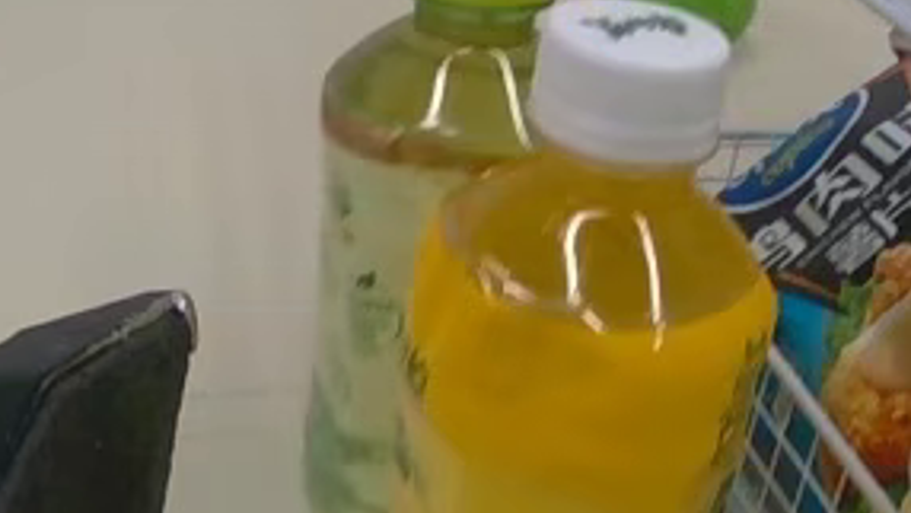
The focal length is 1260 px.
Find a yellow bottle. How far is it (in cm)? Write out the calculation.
Pixel: (568, 438)
Opposite edges: (408, 368), (743, 446)
Apparent size = √((743 − 408)² + (446 − 368)²) = 344 px
Real size ≈ 6.0 cm
Distance from the camera = focal length × real size / apparent size = 1260 × 6.0 / 344 = 22.0 cm
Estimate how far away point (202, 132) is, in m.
0.486
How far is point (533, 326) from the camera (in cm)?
20.2
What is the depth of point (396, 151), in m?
0.249
